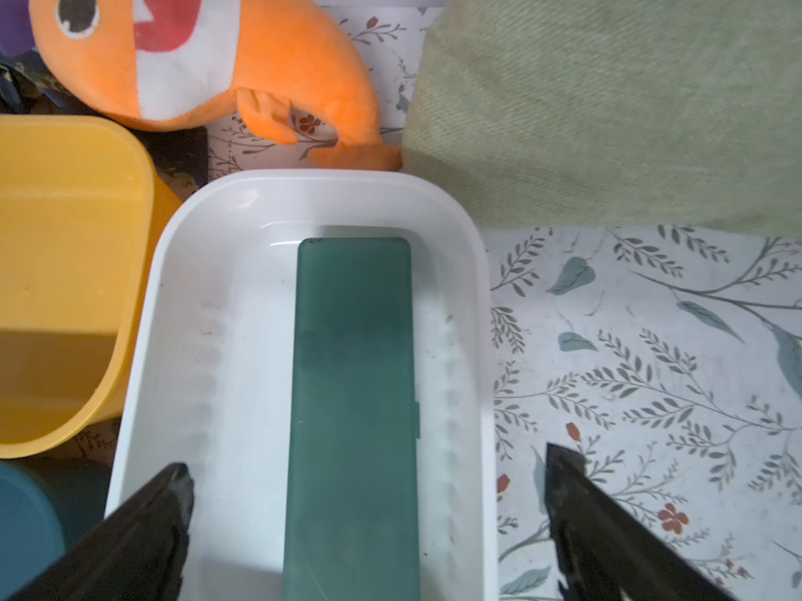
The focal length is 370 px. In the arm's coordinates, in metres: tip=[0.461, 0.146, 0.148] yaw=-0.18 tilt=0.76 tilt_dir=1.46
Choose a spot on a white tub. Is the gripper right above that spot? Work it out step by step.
White tub: pixel (167, 297)
Where the gripper would land: (383, 442)
Error right in the picture: about -0.110 m
Error up in the picture: about 0.066 m
Picture right, in the arm's axes = (cos(yaw), sin(yaw)) = (cos(-0.18), sin(-0.18)) = (0.984, -0.179)
Picture up, in the arm's axes = (-sin(yaw), cos(yaw)) = (0.179, 0.984)
Move = error right * picture right + error up * picture up = -0.110 * (0.984, -0.179) + 0.066 * (0.179, 0.984) = (-0.096, 0.085) m
New position = tip + move = (0.461, 0.146) + (-0.096, 0.085) = (0.365, 0.231) m
Distance to move = sqrt((-0.096)^2 + 0.085^2) = 0.128 m
Lined up (within 0.02 m)? 0.128 >= 0.02, so no
